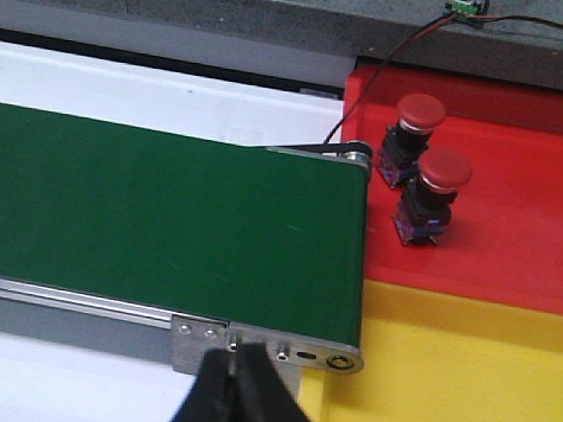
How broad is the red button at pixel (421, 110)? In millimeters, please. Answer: Probably around 35 millimeters.
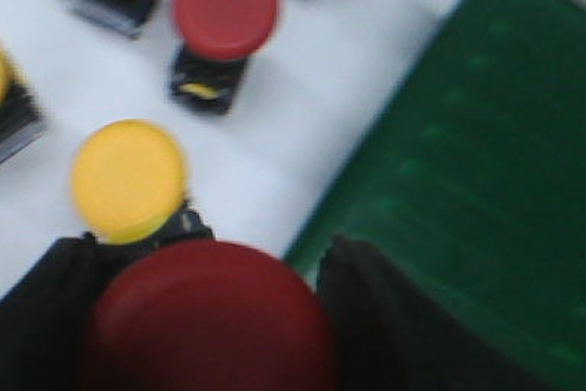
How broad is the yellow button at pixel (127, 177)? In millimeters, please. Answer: Probably around 38 millimeters.
